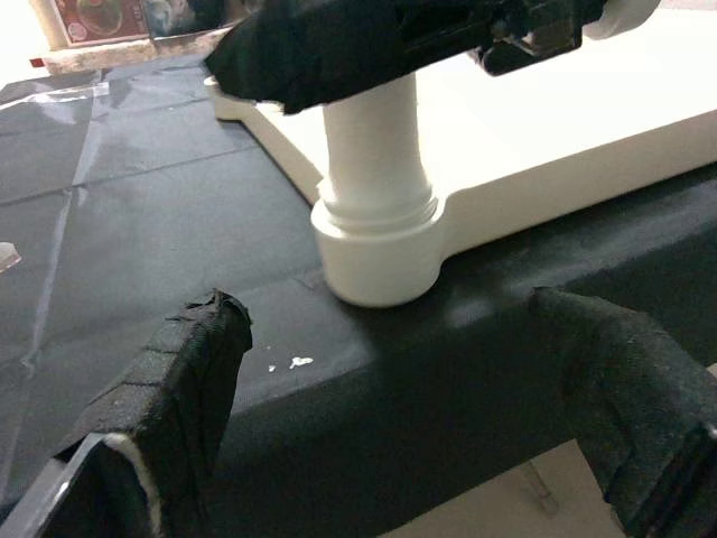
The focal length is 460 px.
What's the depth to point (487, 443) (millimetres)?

approximately 186 millimetres

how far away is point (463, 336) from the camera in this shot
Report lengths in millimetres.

approximately 173 millimetres

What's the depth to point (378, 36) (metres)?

approximately 0.10 metres

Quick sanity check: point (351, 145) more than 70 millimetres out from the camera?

yes

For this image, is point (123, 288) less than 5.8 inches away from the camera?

no

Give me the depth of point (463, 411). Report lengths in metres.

approximately 0.18 metres

